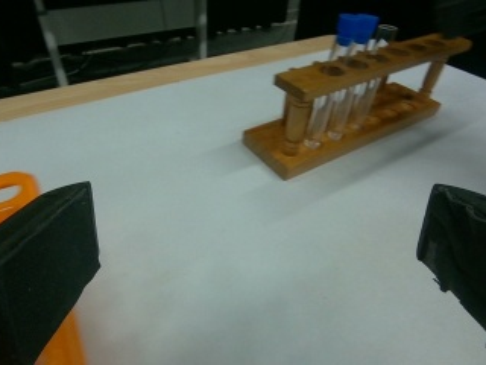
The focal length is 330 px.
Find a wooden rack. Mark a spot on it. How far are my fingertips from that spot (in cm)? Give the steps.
Where the fingertips would meet: pixel (254, 205), depth: about 11.4 cm
Wooden rack: pixel (404, 105), depth: about 38.1 cm
Ahead = object depth - fingertip depth = 38.1 - 11.4 = 26.7 cm
Right of the fingertips: about 19.8 cm
Down from the fingertips: about -9.8 cm
Straight-line distance = sqrt(ahead^2 + right^2 + down^2) = sqrt(26.7^2 + 19.8^2 + (-9.8)^2) = 34.7 cm
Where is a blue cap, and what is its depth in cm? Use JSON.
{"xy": [348, 19], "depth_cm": 24.2}
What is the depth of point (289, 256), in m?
0.234
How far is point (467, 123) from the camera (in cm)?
38.2
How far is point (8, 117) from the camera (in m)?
0.386
